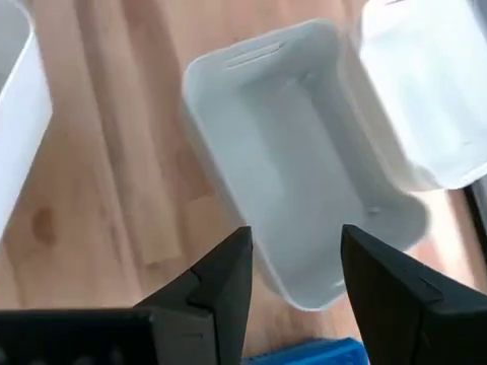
To be level with the blue basket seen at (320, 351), the gripper must still advance 5.1 inches.
The lateral correction needed for the blue basket is to the right.
